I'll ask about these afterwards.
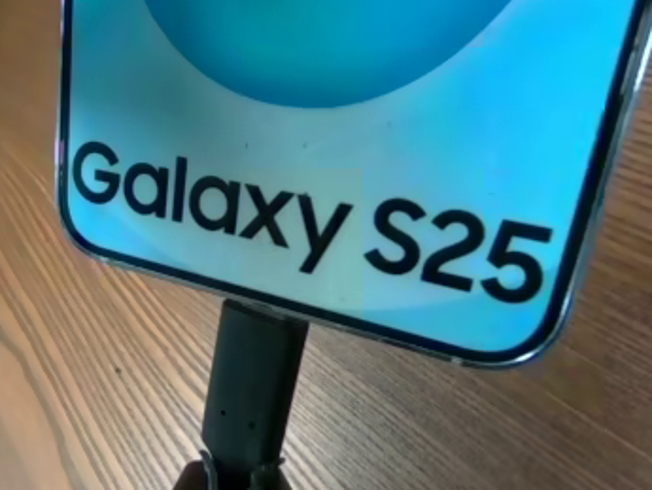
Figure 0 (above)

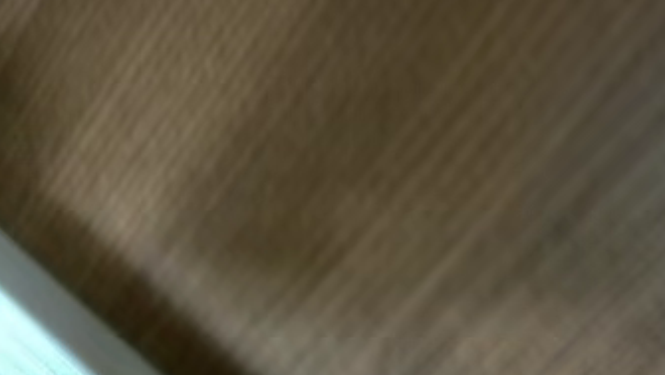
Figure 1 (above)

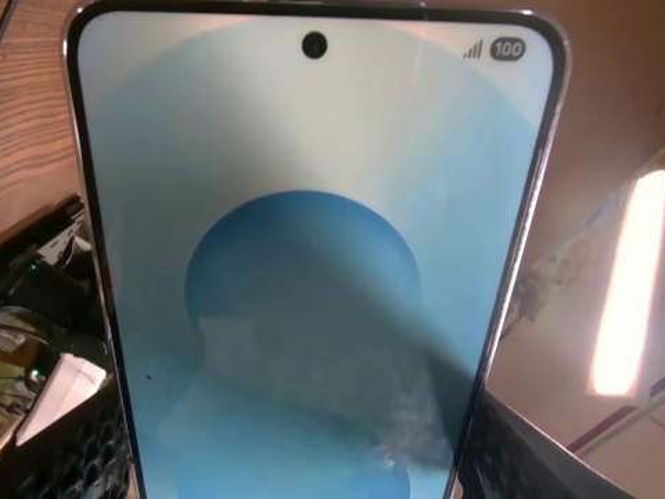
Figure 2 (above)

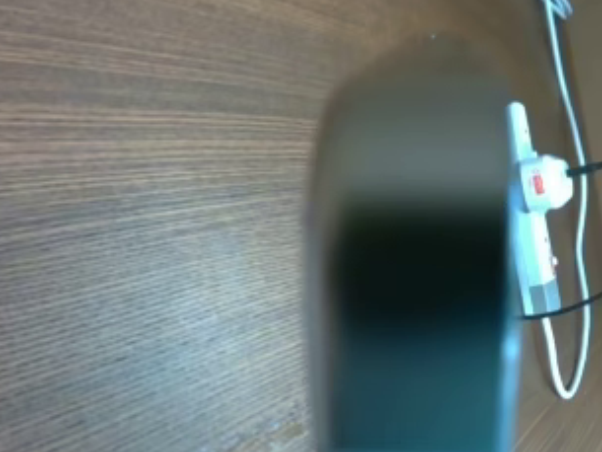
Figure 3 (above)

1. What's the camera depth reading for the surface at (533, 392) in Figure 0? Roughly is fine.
Looking through the camera, the surface at (533, 392) in Figure 0 is about 8 inches away.
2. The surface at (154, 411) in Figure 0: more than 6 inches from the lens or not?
Yes
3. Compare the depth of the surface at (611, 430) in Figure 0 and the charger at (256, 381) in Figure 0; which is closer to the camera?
Of the surface at (611, 430) in Figure 0 and the charger at (256, 381) in Figure 0, the camera is closer to the charger at (256, 381) in Figure 0.
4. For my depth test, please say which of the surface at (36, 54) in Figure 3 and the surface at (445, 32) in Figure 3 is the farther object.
Of the surface at (36, 54) in Figure 3 and the surface at (445, 32) in Figure 3, the camera is farther from the surface at (445, 32) in Figure 3.
